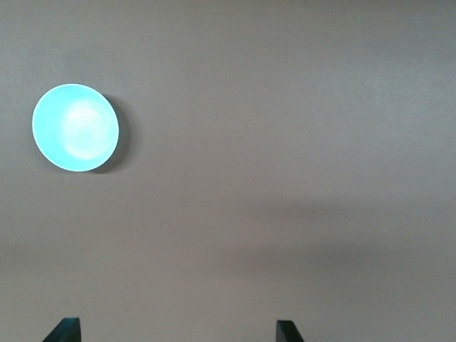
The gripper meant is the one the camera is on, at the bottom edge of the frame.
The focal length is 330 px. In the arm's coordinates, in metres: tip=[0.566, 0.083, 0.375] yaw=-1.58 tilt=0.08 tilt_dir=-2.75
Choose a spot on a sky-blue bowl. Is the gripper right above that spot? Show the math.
Sky-blue bowl: pixel (75, 120)
Where the gripper would land: (187, 201)
Error right in the image ≈ -0.166 m
Error up in the image ≈ 0.127 m
Image right, in the arm's axes = (cos(yaw), sin(yaw)) = (cos(-1.58), sin(-1.58)) = (-0.009, -1.000)
Image up, in the arm's axes = (-sin(yaw), cos(yaw)) = (1.000, -0.009)
Move = error right * image right + error up * image up = -0.166 * (-0.009, -1.000) + 0.127 * (1.000, -0.009) = (0.128, 0.165) m
Target = tip + move = (0.566, 0.083) + (0.128, 0.165) = (0.694, 0.248) m
Length of the move = sqrt(0.128^2 + 0.165^2) = 0.209 m
Lined up (within 0.02 m)? 0.209 >= 0.02, so no
